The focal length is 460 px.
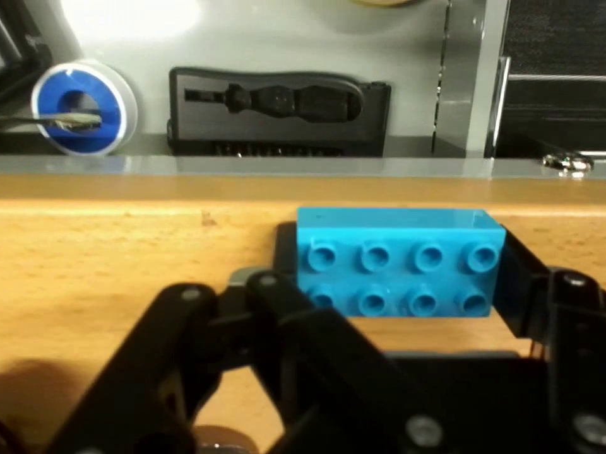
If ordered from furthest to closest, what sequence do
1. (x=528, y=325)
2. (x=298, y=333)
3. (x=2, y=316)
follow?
(x=2, y=316) → (x=528, y=325) → (x=298, y=333)

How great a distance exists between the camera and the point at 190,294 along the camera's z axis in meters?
0.111

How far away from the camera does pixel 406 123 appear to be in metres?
0.320

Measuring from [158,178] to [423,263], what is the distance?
0.113 metres

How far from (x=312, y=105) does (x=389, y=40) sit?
0.222 feet

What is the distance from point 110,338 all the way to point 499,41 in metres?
0.238

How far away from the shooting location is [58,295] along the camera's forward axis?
0.589ft

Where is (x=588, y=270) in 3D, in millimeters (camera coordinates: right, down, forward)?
(110, 17, 178)

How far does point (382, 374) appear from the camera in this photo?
78 millimetres

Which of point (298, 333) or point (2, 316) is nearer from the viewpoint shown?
point (298, 333)

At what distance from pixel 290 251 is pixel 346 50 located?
0.676 ft

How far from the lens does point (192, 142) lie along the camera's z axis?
297 millimetres

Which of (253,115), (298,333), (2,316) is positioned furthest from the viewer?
(253,115)

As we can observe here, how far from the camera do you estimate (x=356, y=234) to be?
0.144 metres

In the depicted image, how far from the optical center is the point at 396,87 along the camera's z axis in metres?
0.312

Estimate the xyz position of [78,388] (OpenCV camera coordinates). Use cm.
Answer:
(-9.5, 6.8, 19.8)

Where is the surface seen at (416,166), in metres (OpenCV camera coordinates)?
(0.054, -0.029, 0.219)

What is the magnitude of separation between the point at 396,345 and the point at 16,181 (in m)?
0.167

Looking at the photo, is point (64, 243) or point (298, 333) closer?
point (298, 333)

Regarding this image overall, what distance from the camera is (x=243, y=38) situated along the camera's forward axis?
299mm

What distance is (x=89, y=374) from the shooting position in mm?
195

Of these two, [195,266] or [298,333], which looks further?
[195,266]
